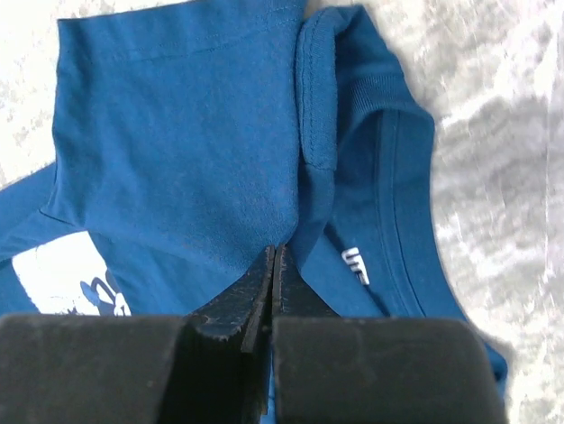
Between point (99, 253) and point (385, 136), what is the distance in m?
0.23

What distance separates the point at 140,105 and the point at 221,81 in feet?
0.19

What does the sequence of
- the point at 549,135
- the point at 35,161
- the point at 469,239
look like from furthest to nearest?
the point at 35,161 → the point at 469,239 → the point at 549,135

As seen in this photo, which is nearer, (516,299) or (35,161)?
(516,299)

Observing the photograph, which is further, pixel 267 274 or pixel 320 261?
pixel 320 261

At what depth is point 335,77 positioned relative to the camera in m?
0.16

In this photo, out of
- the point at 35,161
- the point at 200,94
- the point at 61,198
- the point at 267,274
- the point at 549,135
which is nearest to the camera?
the point at 267,274

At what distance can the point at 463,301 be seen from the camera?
185 mm

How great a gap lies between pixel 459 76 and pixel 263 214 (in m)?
0.11

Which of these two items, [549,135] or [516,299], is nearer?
[549,135]

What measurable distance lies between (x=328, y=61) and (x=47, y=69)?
19.5 cm

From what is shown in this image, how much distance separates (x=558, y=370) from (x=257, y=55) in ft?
0.73

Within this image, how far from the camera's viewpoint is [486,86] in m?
0.15

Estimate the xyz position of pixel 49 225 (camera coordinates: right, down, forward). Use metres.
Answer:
(-0.170, 0.010, 0.260)

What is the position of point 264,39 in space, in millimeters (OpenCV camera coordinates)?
(-8, -83, 170)

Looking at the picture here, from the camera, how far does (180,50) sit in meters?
0.19

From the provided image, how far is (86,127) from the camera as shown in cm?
22.6

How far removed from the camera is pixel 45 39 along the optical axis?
0.744 feet

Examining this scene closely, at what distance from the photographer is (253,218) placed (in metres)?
0.18

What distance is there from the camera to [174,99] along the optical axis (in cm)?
20.1

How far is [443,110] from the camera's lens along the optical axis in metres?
0.16

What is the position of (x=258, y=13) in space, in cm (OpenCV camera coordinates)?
(-1.2, -9.5, 17.0)

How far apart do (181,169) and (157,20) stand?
0.266ft
